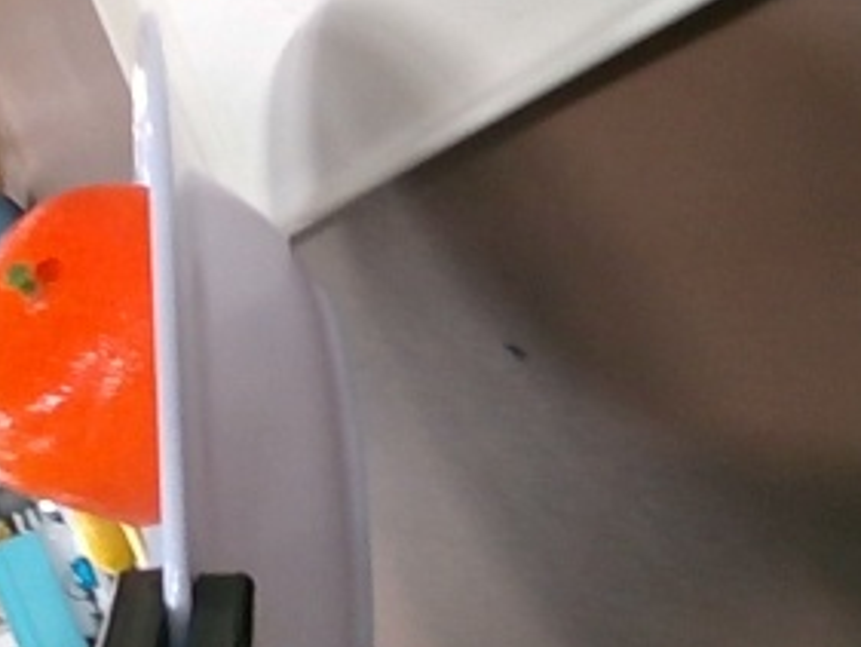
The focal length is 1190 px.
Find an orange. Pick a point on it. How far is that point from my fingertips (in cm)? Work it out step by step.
Where the fingertips would meet: pixel (186, 633), depth ≈ 16.4 cm
Orange: pixel (56, 326), depth ≈ 23.4 cm
Ahead = object depth − fingertip depth = 23.4 − 16.4 = 7.0 cm
Right of the fingertips ≈ -3.0 cm
Down from the fingertips ≈ -3.5 cm
Straight-line distance = √(ahead² + right² + down²) = √(7.0² + (-3.0)² + (-3.5)²) = 8.4 cm
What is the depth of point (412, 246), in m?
0.286
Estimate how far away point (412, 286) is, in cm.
29.4
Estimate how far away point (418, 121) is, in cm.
25.3
